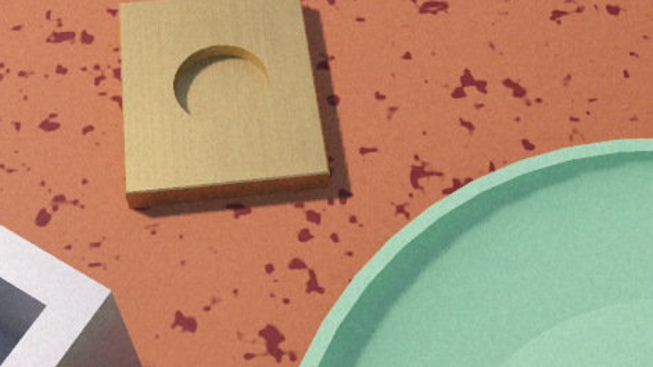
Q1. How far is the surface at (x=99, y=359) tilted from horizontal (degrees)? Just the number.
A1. 90

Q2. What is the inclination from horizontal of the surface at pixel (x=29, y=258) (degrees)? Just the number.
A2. 0

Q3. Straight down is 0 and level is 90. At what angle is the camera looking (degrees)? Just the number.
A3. 29

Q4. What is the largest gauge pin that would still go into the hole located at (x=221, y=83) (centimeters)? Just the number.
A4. 3

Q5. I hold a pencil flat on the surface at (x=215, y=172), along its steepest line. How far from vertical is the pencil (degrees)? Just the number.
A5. 90

